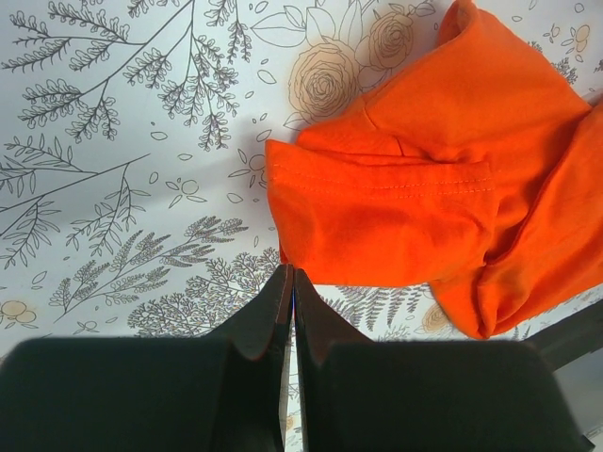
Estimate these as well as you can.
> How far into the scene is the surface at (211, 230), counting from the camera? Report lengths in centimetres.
roughly 20.1 cm
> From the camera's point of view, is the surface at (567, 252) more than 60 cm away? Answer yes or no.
no
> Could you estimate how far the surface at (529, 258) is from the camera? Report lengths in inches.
roughly 11.6 in
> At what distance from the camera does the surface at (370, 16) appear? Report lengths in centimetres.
roughly 17.6 cm
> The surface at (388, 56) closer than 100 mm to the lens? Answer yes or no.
no
